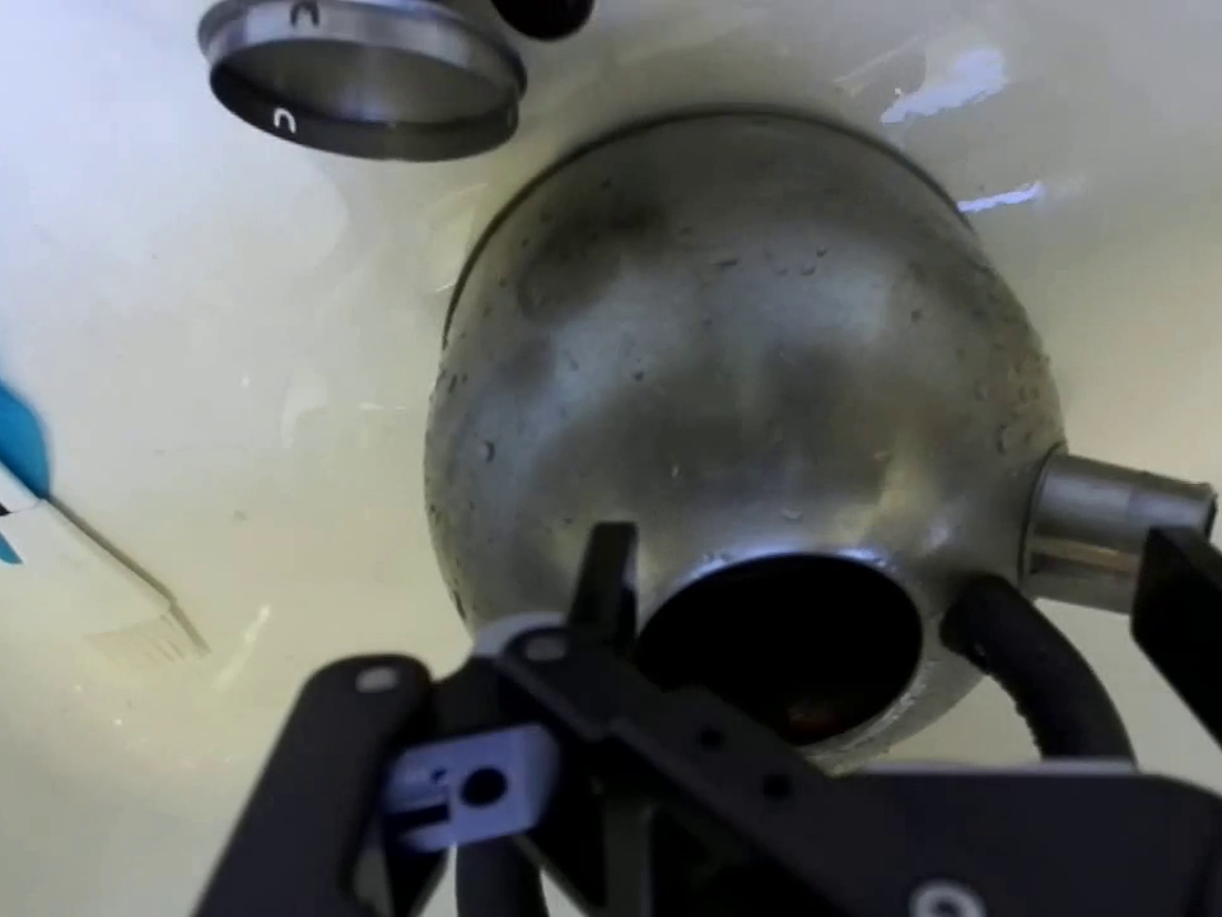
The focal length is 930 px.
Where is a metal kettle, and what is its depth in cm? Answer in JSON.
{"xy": [738, 371], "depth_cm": 19.9}
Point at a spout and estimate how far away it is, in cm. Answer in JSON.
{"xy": [1109, 529], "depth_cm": 21.7}
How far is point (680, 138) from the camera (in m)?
0.251
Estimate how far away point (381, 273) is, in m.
0.293
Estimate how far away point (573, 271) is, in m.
0.221
